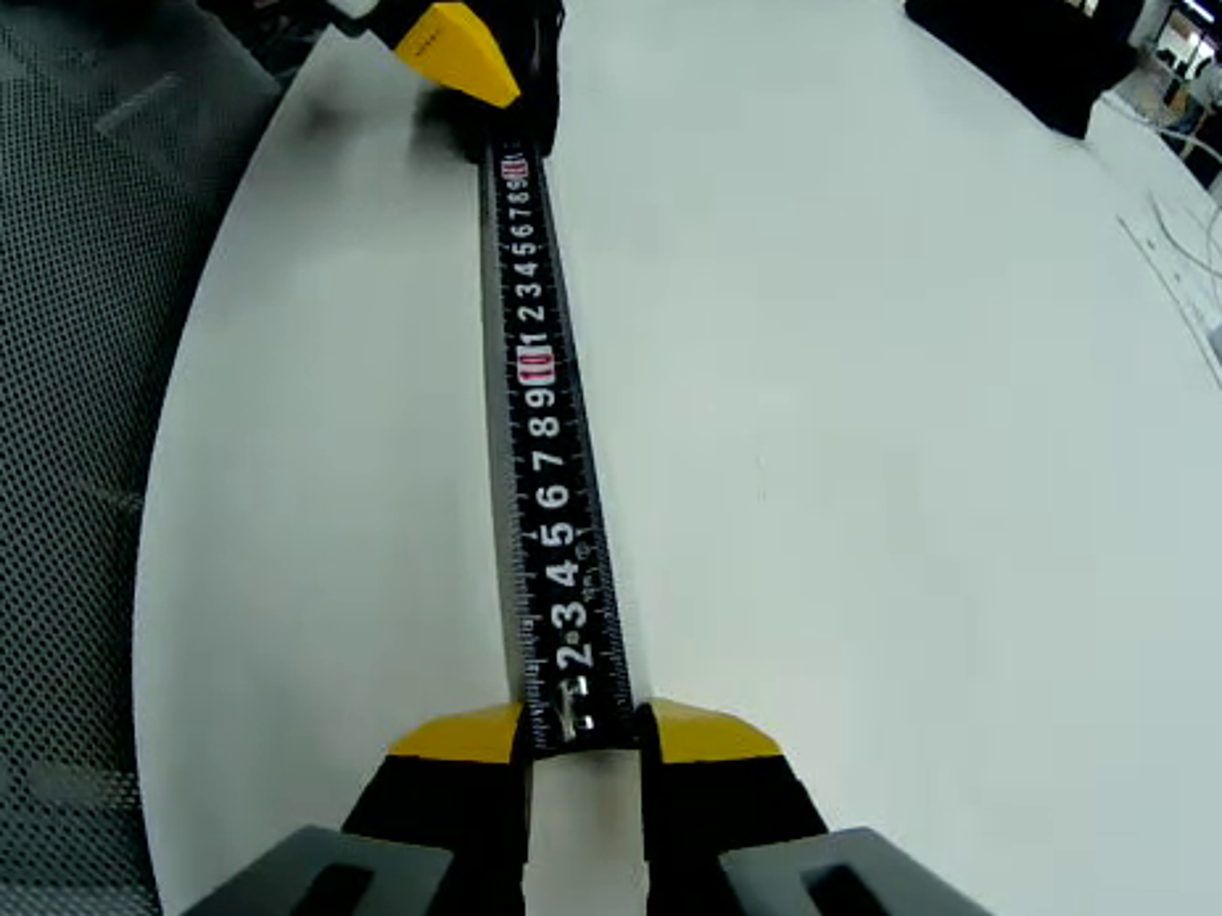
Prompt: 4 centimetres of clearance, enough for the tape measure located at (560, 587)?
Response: Yes.

